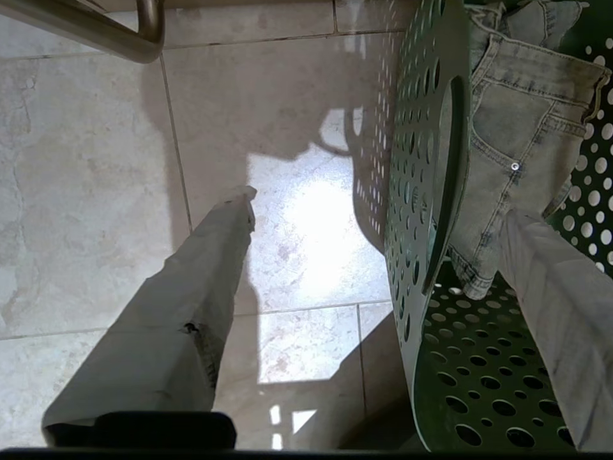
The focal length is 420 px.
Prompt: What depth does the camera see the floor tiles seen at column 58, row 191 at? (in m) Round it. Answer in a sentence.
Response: Looking through the camera, the floor tiles seen at column 58, row 191 is about 0.53 m away.

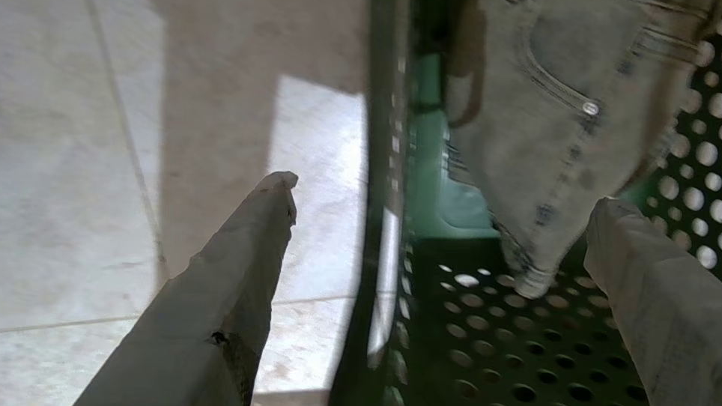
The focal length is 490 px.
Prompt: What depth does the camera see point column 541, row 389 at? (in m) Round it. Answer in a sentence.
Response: Looking through the camera, point column 541, row 389 is about 0.30 m away.

